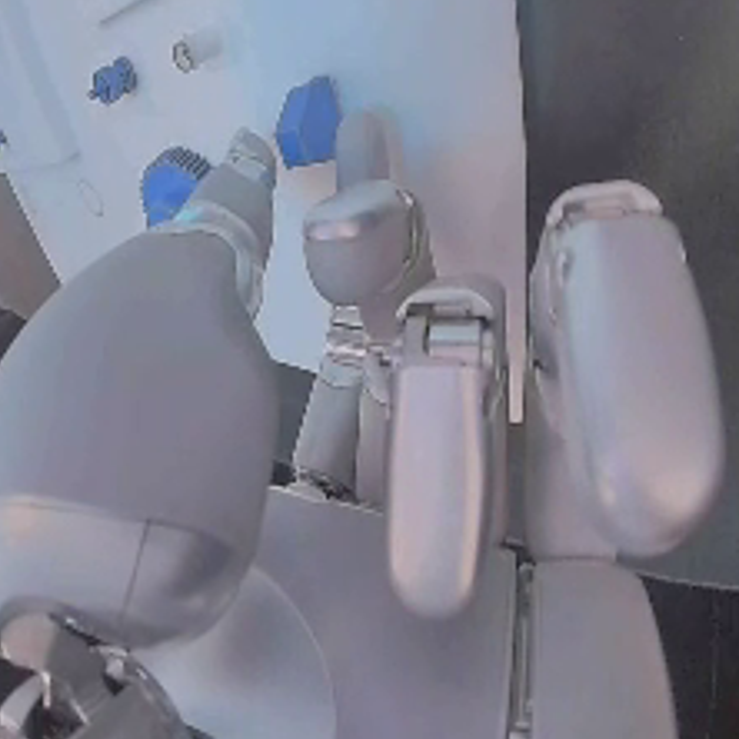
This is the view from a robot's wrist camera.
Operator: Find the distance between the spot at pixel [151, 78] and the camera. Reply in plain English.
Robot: From the viewpoint of this photo, the spot at pixel [151, 78] is 153 millimetres away.
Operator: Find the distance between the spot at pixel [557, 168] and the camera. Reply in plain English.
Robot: From the viewpoint of this photo, the spot at pixel [557, 168] is 123 millimetres away.
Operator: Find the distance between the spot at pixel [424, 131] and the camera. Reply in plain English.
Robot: From the viewpoint of this photo, the spot at pixel [424, 131] is 126 millimetres away.
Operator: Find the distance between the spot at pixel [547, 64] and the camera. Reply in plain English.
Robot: From the viewpoint of this photo, the spot at pixel [547, 64] is 105 millimetres away.
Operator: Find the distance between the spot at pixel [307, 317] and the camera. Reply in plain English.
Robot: From the viewpoint of this photo, the spot at pixel [307, 317] is 209 millimetres away.
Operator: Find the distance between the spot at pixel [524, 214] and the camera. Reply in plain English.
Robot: From the viewpoint of this photo, the spot at pixel [524, 214] is 131 millimetres away.
